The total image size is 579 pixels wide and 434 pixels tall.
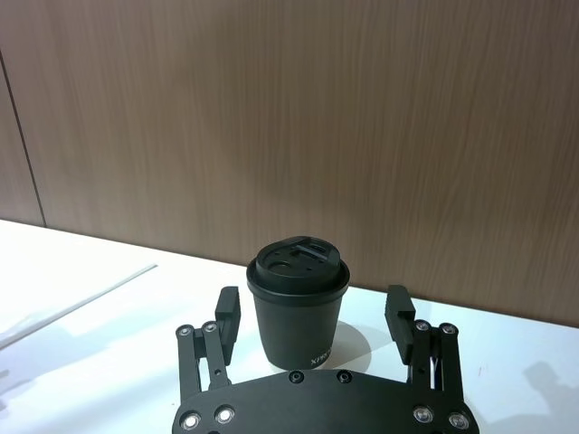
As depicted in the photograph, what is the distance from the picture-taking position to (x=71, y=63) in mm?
473

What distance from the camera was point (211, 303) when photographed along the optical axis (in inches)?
16.70

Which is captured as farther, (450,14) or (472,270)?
(472,270)

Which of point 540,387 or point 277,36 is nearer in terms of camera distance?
point 540,387

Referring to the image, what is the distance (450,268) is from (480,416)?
165mm

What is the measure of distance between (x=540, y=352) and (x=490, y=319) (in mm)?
55

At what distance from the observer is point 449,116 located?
13.99 inches

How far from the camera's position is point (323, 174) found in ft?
1.38

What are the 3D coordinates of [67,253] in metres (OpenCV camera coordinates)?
(-0.337, 0.055, 0.531)

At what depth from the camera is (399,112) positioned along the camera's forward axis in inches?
14.52

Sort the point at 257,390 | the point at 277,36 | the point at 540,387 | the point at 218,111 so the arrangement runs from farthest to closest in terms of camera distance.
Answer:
1. the point at 218,111
2. the point at 277,36
3. the point at 540,387
4. the point at 257,390

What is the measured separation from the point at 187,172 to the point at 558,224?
435 mm

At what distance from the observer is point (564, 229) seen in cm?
36.0

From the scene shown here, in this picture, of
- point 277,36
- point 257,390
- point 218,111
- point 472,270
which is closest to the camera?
point 257,390

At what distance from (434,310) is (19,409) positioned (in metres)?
0.41

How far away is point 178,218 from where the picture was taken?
51.3 cm

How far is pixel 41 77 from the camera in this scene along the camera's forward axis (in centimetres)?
49.7

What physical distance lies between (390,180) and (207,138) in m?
0.23

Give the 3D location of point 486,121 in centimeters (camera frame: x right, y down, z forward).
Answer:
(19.2, -9.4, 34.7)

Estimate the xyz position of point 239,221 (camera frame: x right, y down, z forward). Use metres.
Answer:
(-0.070, 0.006, 0.482)

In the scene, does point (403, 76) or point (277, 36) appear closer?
point (403, 76)

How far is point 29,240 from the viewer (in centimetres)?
57.0

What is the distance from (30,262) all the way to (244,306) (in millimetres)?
333
